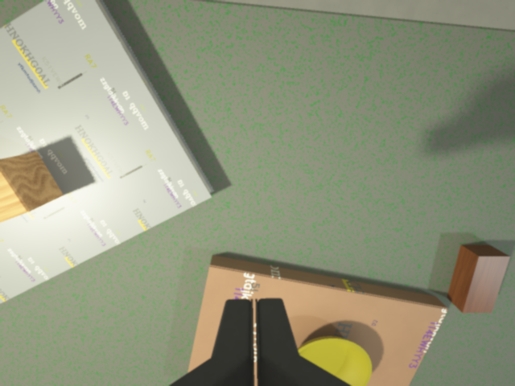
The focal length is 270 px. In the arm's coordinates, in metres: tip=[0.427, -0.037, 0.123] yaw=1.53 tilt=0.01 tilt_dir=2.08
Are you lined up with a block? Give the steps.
Block: at (25, 185)
Spot straight below the gripper: (250, 195)
Offset right in the picture: about -0.144 m
Offset up in the picture: about 0.025 m
Picture right, in the arm's axes = (cos(yaw), sin(yaw)) = (cos(1.53), sin(1.53)) = (0.041, 0.999)
Picture up, in the arm's axes = (-sin(yaw), cos(yaw)) = (-0.999, 0.041)
Move = offset right * picture right + offset up * picture up = -0.144 * (0.041, 0.999) + 0.025 * (-0.999, 0.041) = (-0.031, -0.143) m
New position = tip + move = (0.427, -0.037) + (-0.031, -0.143) = (0.396, -0.180) m
Distance to move = sqrt((-0.031)^2 + (-0.143)^2) = 0.146 m
Lined up (within 0.02 m)? 0.146 >= 0.02, so no
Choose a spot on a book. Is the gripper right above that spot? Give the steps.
Book: at (327, 311)
Spot straight below the gripper: (250, 195)
Offset right in the picture: about 0.065 m
Offset up in the picture: about -0.105 m
Picture right, in the arm's axes = (cos(yaw), sin(yaw)) = (cos(1.53), sin(1.53)) = (0.041, 0.999)
Picture up, in the arm's axes = (-sin(yaw), cos(yaw)) = (-0.999, 0.041)
Move = offset right * picture right + offset up * picture up = 0.065 * (0.041, 0.999) + (-0.105) * (-0.999, 0.041) = (0.108, 0.061) m
New position = tip + move = (0.427, -0.037) + (0.108, 0.061) = (0.535, 0.024) m
Distance to move = sqrt(0.108^2 + 0.061^2) = 0.124 m
Lined up (within 0.02 m)? 0.124 >= 0.02, so no
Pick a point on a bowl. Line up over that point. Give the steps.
Bowl: at (339, 359)
Spot straight below the gripper: (250, 195)
Offset right in the picture: about 0.078 m
Offset up in the picture: about -0.156 m
Picture right, in the arm's axes = (cos(yaw), sin(yaw)) = (cos(1.53), sin(1.53)) = (0.041, 0.999)
Picture up, in the arm's axes = (-sin(yaw), cos(yaw)) = (-0.999, 0.041)
Move = offset right * picture right + offset up * picture up = 0.078 * (0.041, 0.999) + (-0.156) * (-0.999, 0.041) = (0.159, 0.072) m
New position = tip + move = (0.427, -0.037) + (0.159, 0.072) = (0.586, 0.035) m
Distance to move = sqrt(0.159^2 + 0.072^2) = 0.175 m
Lined up already (within 0.02 m)? 0.175 >= 0.02, so no
